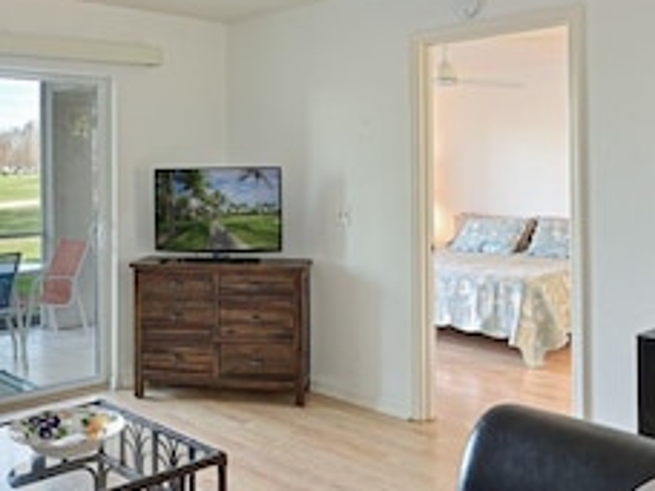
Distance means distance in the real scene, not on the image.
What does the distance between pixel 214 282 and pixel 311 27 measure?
65.5 inches

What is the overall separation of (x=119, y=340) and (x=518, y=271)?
2.86 meters

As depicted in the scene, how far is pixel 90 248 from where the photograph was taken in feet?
15.6

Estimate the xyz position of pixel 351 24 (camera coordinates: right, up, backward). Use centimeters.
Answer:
(11, 130, -447)

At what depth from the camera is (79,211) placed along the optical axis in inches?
184

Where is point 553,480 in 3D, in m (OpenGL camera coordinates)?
(0.53, -0.56, -2.08)

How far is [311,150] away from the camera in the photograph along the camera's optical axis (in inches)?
189

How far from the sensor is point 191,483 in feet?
9.01

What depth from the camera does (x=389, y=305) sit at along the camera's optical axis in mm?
4475

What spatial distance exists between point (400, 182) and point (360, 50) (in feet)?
2.65

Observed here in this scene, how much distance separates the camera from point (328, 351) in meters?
4.83

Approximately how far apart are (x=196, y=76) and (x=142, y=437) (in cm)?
285

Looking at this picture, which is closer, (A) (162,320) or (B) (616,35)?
(B) (616,35)

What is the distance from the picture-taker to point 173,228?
4.73 meters

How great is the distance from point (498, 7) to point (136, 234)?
99.8 inches

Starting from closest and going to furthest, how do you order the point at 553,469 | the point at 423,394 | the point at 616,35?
the point at 553,469 → the point at 616,35 → the point at 423,394

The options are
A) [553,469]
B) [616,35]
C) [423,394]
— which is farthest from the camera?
[423,394]

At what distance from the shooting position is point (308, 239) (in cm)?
493

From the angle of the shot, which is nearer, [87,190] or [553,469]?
[553,469]

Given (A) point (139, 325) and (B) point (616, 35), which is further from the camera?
(A) point (139, 325)

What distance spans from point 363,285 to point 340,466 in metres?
1.20

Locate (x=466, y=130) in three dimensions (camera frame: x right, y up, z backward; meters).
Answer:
(1.25, 1.12, -7.53)

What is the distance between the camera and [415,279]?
4341 mm
